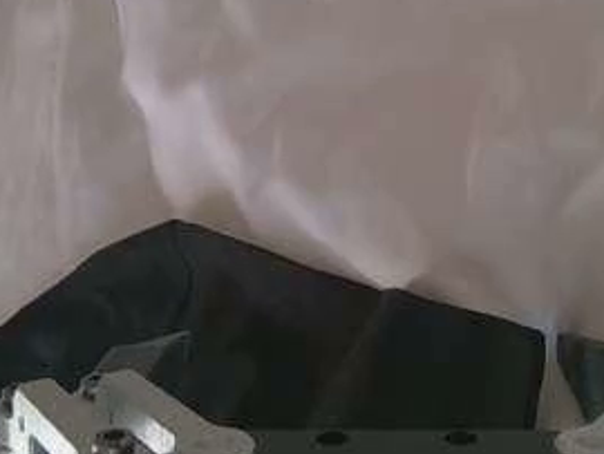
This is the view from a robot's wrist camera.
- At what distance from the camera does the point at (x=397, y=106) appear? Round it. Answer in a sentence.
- It's 0.29 m away.
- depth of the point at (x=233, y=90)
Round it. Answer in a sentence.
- The depth is 0.37 m.
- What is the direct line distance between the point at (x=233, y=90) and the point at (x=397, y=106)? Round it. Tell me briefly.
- Estimated: 0.11 m.
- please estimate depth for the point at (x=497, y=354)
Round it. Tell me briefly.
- About 0.21 m.
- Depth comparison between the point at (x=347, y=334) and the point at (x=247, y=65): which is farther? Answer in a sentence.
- The point at (x=247, y=65) lies farther out.
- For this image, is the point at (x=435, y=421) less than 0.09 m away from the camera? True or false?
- false
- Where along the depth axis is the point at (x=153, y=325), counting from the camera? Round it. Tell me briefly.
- Roughly 0.37 m.
